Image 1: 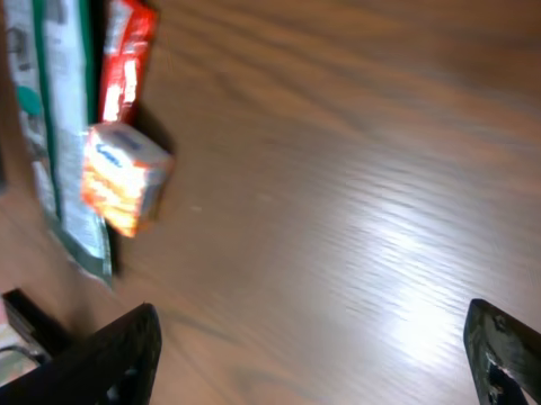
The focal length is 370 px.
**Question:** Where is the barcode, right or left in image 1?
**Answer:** left

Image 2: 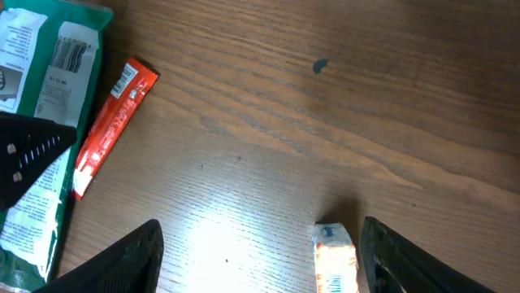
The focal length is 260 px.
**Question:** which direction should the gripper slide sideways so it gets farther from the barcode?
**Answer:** right

